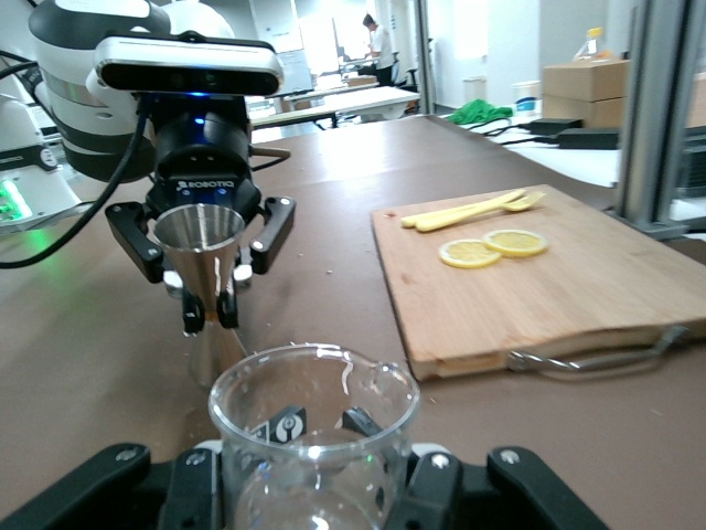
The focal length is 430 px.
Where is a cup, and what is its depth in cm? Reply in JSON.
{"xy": [312, 419], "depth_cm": 15.4}
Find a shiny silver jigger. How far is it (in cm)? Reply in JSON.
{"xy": [196, 236], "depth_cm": 25.2}
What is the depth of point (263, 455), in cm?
10.8
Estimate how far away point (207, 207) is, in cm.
25.1
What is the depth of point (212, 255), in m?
0.237
